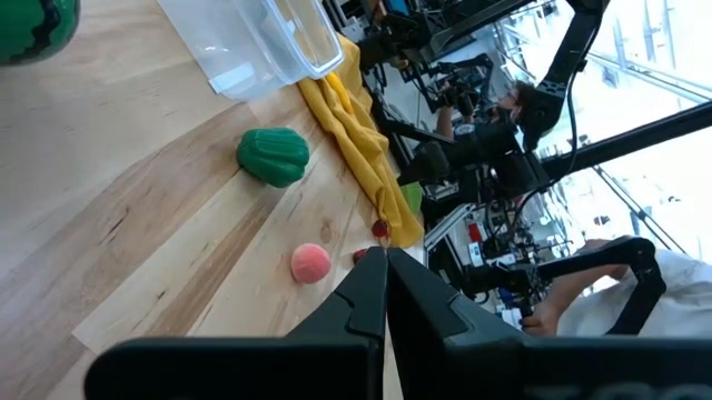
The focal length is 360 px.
### Out of the yellow cloth at (x=337, y=100) and the red ball at (x=309, y=260), which is closer to the end effector? Tell me briefly.
It would be the red ball.

